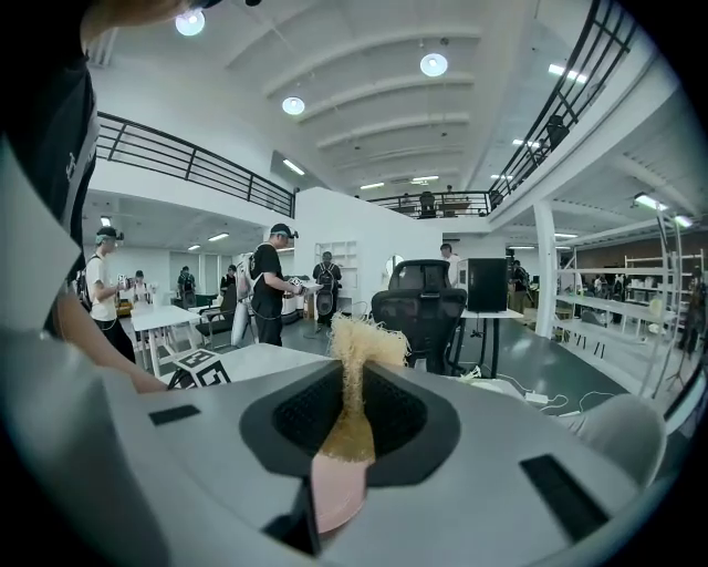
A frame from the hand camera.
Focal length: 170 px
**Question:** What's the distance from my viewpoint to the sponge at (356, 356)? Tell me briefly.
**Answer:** It's roughly 10cm from the lens.

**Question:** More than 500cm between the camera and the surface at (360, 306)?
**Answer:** No

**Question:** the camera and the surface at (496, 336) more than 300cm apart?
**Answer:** No

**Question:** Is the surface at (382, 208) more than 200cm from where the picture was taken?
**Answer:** Yes

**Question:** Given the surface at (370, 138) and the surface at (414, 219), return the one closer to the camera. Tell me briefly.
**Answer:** I'd say the surface at (414, 219).

